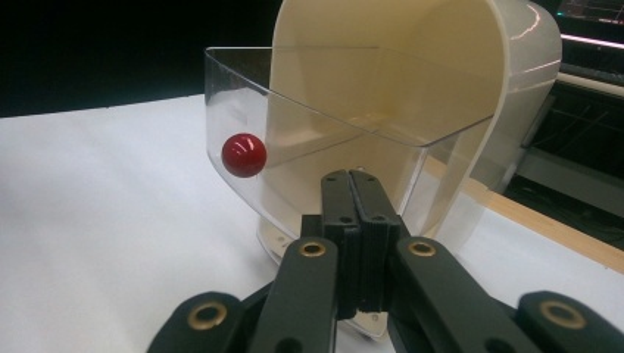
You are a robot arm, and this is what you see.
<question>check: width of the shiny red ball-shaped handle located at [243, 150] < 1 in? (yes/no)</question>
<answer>Yes.</answer>
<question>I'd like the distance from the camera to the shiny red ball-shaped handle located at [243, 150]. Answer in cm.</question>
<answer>10.2 cm.</answer>
